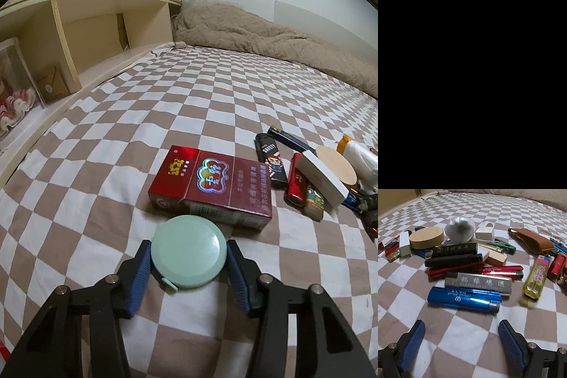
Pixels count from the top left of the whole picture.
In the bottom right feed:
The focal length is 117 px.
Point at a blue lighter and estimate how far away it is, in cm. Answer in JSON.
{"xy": [463, 298], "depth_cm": 11.8}
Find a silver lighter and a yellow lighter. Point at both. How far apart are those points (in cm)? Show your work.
Silver lighter: at (478, 284), depth ~ 12.9 cm
Yellow lighter: at (536, 278), depth ~ 11.3 cm
Offset in the image plane ~ 6.6 cm
Depth offset = 12.9 - 11.3 = 1.6 cm
Straight-line distance = sqrt(offset in the image plane**2 + depth offset**2) = sqrt(6.6**2 + 1.6**2) = 6.8 cm
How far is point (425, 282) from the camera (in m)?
0.146
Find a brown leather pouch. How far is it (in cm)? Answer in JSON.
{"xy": [531, 241], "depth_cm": 16.1}
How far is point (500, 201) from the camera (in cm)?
46.2
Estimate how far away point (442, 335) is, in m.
0.101
